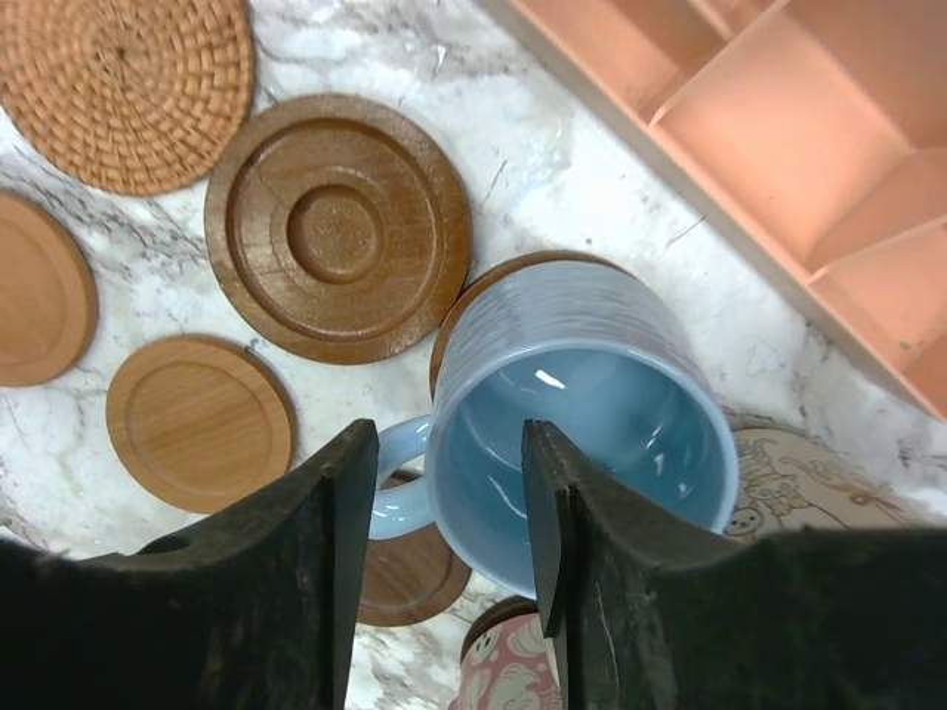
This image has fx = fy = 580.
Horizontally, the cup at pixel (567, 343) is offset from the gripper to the right.
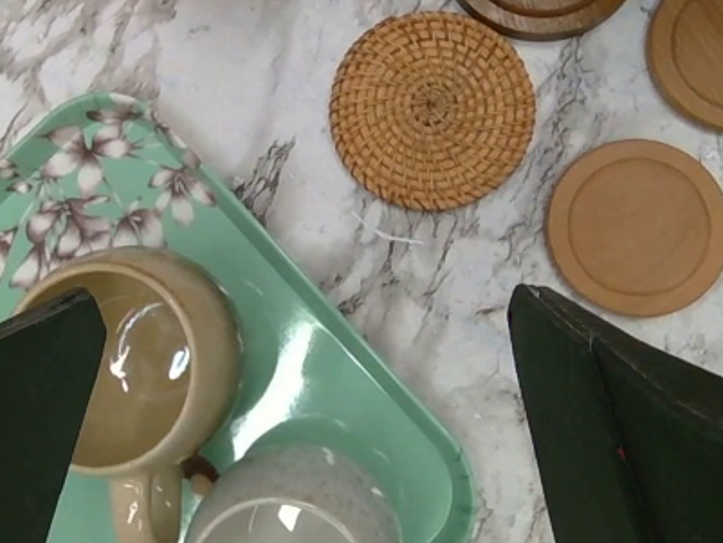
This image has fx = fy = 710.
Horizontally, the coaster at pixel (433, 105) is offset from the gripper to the right.
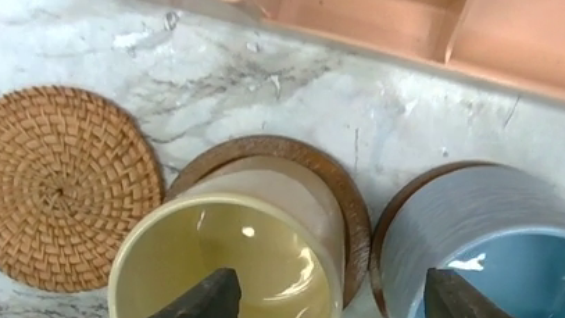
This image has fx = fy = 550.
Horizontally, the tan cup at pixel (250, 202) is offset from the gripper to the left.
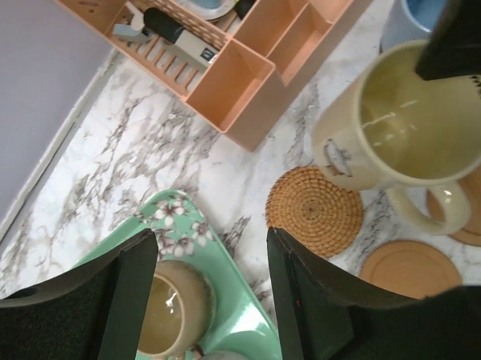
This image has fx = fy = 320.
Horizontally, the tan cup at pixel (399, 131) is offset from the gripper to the right.
